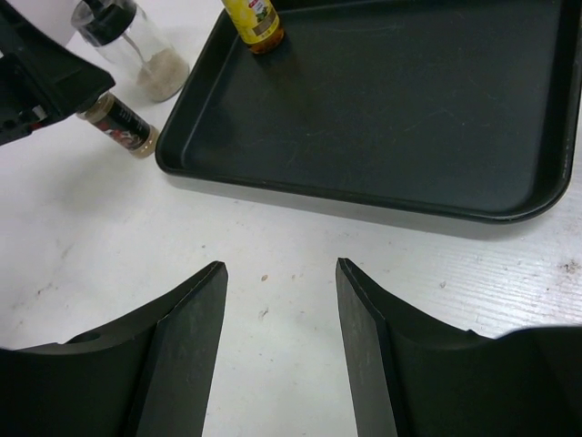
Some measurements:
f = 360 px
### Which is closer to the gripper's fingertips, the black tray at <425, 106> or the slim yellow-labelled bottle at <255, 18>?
the black tray

